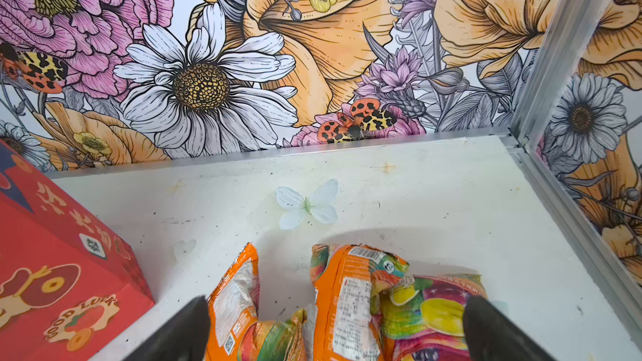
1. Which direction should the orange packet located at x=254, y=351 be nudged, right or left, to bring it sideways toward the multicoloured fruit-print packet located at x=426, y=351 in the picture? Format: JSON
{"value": "right"}
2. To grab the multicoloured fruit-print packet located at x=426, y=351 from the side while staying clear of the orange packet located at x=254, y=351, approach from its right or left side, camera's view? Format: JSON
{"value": "right"}
